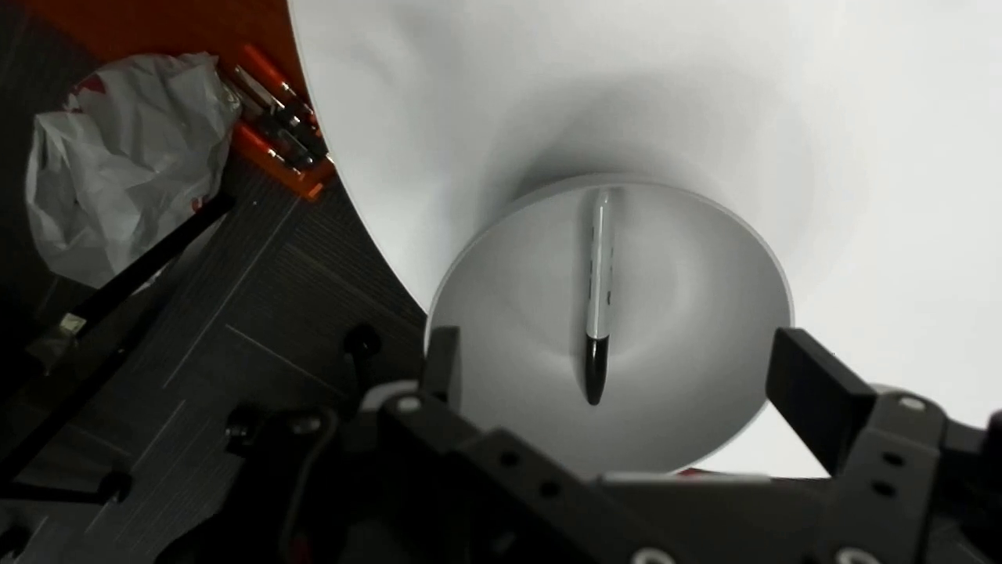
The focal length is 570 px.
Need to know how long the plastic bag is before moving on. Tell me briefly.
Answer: Roughly 335 mm at its longest.
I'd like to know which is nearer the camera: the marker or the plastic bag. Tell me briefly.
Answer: Pretty sure it's the marker.
